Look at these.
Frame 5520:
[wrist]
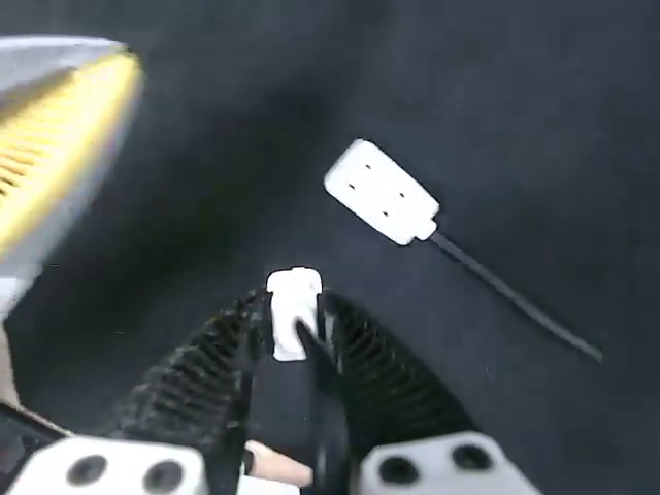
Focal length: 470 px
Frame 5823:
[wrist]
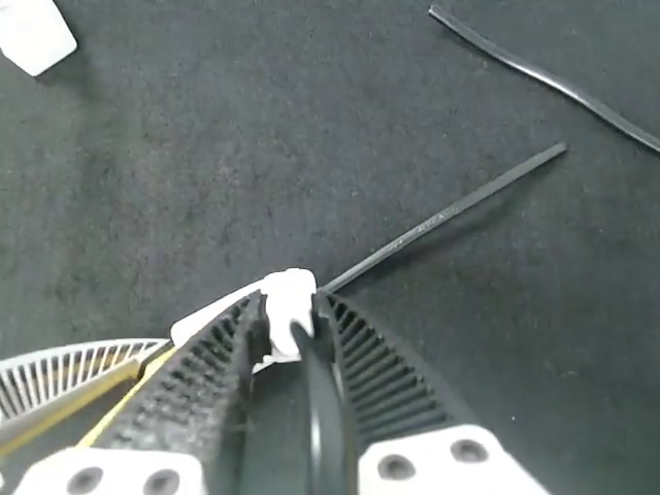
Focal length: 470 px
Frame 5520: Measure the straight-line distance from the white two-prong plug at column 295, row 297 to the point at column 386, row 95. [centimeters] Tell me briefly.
~13.8 cm
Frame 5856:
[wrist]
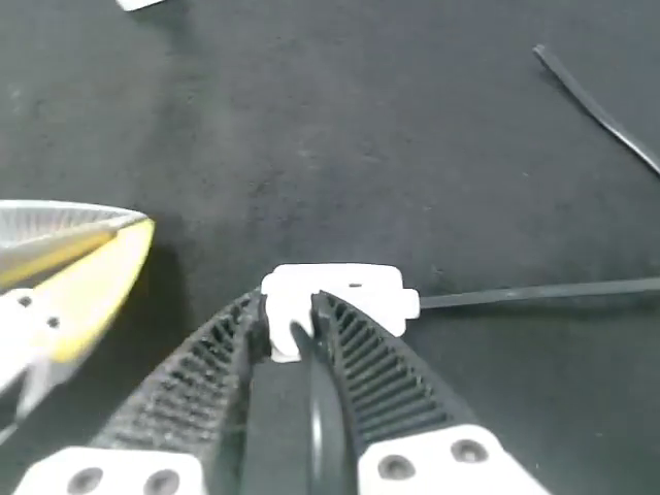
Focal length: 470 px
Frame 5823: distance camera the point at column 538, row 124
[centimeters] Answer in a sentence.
I'd estimate 19.9 cm.
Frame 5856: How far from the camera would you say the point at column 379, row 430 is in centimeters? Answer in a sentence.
I'd estimate 8.4 cm.
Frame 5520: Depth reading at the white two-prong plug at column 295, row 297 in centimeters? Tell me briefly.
Around 12.9 cm.
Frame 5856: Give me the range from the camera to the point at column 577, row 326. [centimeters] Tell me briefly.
18.8 cm or so.
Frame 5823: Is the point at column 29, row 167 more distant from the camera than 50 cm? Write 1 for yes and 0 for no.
0
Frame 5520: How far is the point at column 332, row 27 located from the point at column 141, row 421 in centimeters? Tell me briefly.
approx 19.4 cm
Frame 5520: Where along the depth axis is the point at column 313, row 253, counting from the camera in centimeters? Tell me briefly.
Depth: 24.9 cm.
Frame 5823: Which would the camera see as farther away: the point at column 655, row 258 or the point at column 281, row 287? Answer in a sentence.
The farther one is the point at column 655, row 258.
